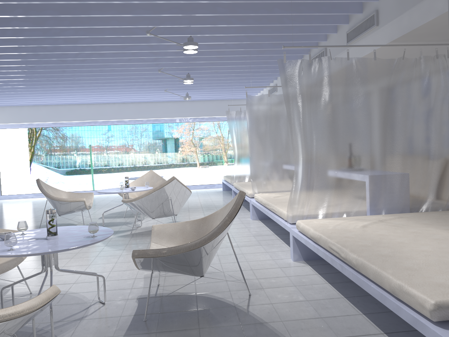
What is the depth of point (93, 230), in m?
2.45
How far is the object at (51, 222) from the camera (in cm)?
248.9
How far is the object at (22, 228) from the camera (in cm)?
266.2
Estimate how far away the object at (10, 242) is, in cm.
221.5
